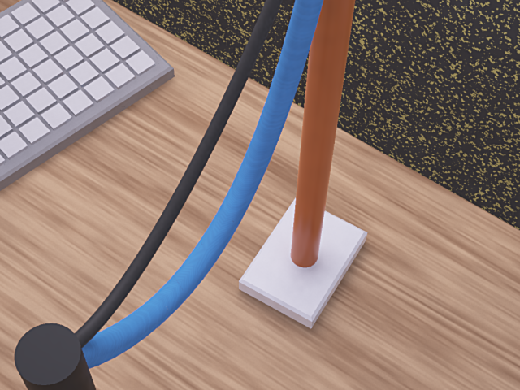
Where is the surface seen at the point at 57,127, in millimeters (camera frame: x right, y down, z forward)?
(-145, -48, 703)

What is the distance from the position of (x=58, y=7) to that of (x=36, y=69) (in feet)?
0.201

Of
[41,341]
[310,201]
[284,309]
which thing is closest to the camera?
[41,341]

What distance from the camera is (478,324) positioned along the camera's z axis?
0.646 meters

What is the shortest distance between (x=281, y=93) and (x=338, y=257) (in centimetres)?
24.2

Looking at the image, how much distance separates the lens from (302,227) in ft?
1.983

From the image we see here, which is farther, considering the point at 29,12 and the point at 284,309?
the point at 29,12

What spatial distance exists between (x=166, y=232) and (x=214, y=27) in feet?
2.375

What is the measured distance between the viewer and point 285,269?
648 mm

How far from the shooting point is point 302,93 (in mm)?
1064

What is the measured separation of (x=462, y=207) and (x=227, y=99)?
0.354m

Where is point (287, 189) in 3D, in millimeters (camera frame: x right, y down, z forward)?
(19, -4, 697)

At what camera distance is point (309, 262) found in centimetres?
64.3

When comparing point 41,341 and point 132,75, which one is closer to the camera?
point 41,341

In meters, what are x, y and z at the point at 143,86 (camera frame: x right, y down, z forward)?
(-0.086, -0.080, 0.727)

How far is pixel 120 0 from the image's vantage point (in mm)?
1151

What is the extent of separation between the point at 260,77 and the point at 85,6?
0.358 m

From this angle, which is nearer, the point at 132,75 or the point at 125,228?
the point at 125,228

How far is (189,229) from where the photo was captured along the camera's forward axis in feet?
2.229

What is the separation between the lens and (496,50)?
84.0 cm

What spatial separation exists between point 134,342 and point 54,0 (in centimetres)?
43.8

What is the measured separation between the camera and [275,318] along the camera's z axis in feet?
2.119

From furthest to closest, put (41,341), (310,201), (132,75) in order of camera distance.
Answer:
(132,75), (310,201), (41,341)
